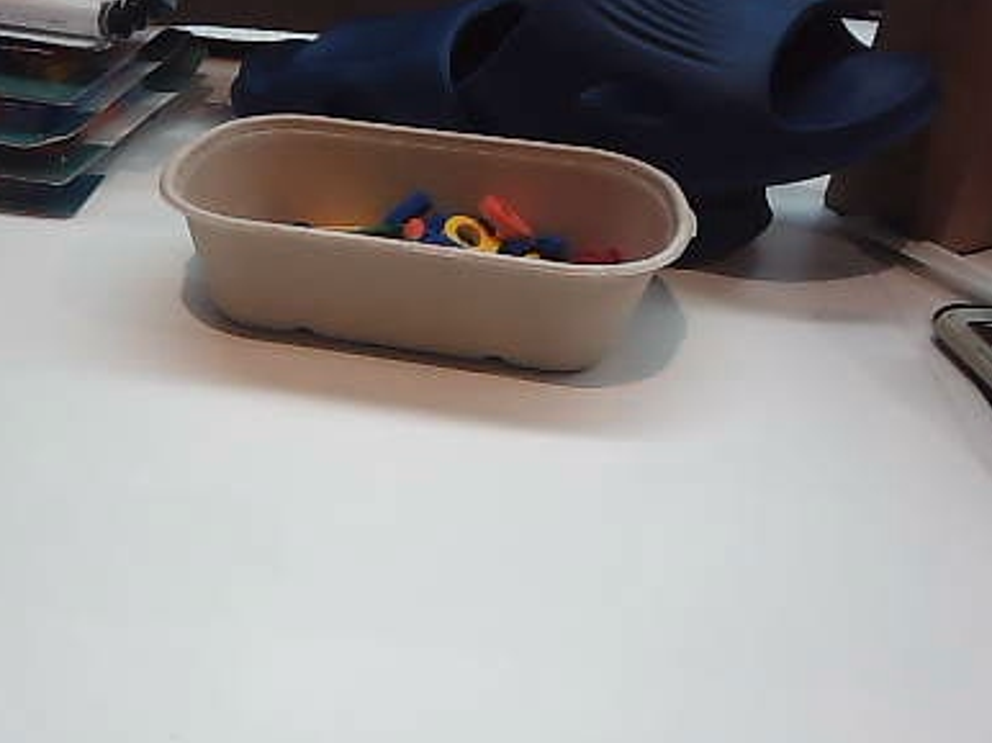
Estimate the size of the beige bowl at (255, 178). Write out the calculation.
Physical size ≈ 16.3 cm
Opposite edges: (171, 203), (652, 271)
Size in the image = √((652 − 171)² + (271 − 203)²) = 486 px
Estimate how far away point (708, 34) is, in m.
0.456
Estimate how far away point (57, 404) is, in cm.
38.5
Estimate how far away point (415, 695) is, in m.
0.286
